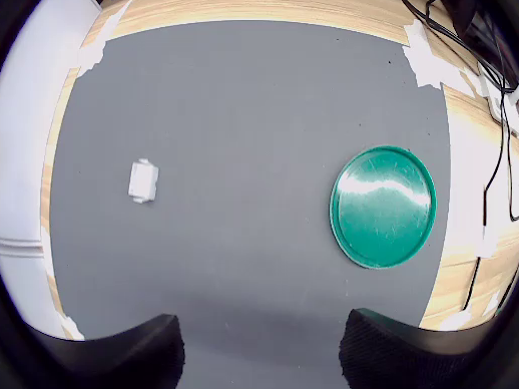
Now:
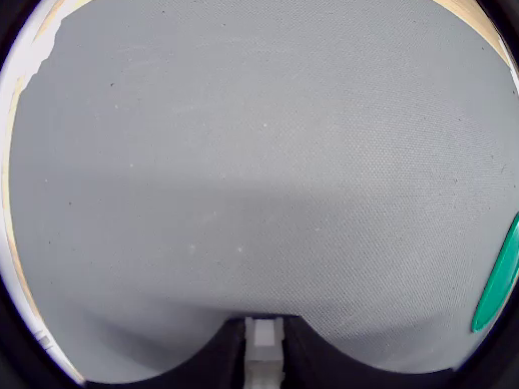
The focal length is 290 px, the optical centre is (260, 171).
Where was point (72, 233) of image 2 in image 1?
[105, 139]
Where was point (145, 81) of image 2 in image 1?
[147, 80]
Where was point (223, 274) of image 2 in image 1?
[159, 146]
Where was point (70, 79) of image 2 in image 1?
[115, 77]
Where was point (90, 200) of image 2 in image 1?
[118, 123]
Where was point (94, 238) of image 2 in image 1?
[115, 138]
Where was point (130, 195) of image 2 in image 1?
[135, 119]
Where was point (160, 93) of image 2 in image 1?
[152, 85]
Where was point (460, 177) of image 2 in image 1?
[269, 112]
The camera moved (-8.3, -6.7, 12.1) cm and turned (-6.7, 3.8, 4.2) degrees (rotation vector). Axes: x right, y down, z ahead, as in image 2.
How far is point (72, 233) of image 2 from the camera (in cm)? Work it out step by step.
Match in image 1: (105, 139)
Lens distortion: too large to triangulate
Depth ~ 8.2 cm
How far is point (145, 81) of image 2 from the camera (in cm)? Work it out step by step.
Match in image 1: (147, 80)
Lens distortion: too large to triangulate
Depth ~ 8.2 cm
